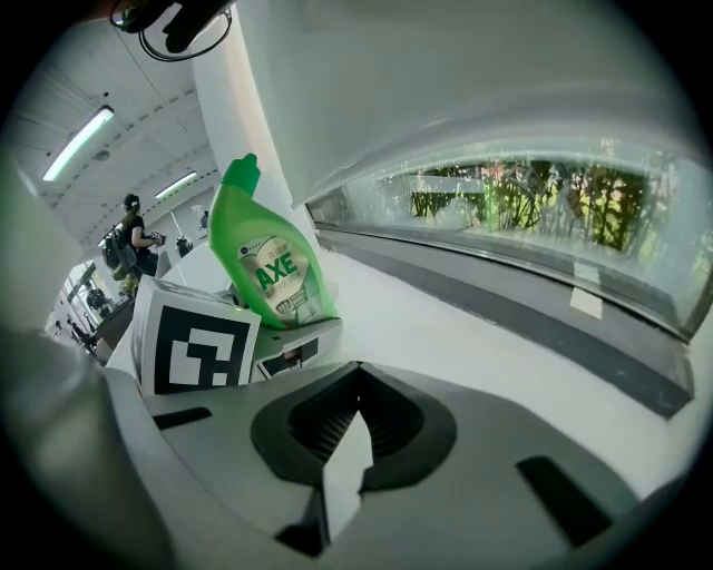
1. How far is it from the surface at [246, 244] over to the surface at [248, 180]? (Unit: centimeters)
Straight line: 5.6 cm.
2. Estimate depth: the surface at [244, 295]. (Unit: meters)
Approximately 0.140 m.
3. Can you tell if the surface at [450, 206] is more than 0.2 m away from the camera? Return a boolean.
True
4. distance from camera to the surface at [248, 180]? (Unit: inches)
It's roughly 4.6 in from the lens.
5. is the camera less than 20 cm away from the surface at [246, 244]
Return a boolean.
True
